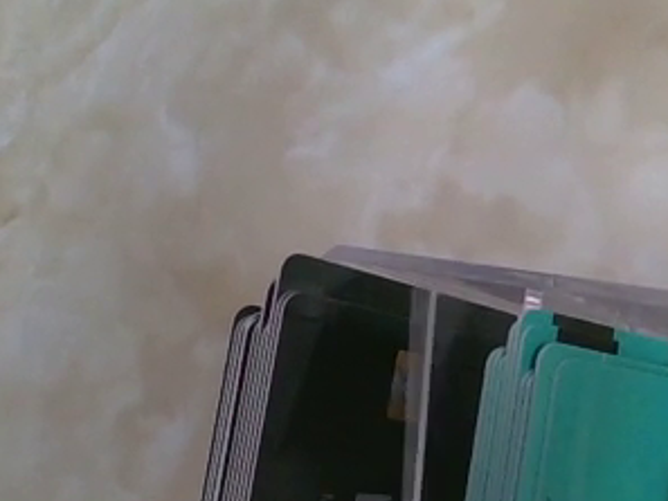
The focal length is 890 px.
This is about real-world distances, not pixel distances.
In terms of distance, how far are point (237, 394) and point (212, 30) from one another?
0.495 feet

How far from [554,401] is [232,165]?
139mm

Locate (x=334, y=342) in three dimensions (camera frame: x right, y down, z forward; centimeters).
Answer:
(0.0, 1.3, 12.8)

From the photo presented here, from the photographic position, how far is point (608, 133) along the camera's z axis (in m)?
0.189

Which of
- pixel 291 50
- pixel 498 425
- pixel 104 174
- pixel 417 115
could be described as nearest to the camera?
pixel 498 425

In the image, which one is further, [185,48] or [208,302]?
[185,48]

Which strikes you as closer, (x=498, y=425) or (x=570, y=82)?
(x=498, y=425)

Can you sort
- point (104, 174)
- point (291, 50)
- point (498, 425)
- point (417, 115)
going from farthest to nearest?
point (104, 174) > point (291, 50) > point (417, 115) > point (498, 425)

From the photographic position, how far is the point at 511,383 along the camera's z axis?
0.398 ft

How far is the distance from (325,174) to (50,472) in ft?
0.381

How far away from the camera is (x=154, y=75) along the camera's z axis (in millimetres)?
260

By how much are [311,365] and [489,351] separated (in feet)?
0.087

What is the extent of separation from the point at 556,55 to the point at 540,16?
10 millimetres

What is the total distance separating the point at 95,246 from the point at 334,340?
0.147 m

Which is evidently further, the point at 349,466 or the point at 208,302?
the point at 208,302

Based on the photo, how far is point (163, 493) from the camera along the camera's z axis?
0.750 feet

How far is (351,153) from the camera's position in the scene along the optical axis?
0.221 metres

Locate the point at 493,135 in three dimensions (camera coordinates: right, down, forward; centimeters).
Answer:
(3.6, -2.6, 20.3)

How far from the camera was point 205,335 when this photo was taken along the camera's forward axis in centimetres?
23.2

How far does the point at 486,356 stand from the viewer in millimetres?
129

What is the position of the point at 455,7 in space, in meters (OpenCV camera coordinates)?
(0.029, -0.057, 0.215)

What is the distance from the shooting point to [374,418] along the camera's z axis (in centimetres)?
13.1

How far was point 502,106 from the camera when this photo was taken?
20.3 cm
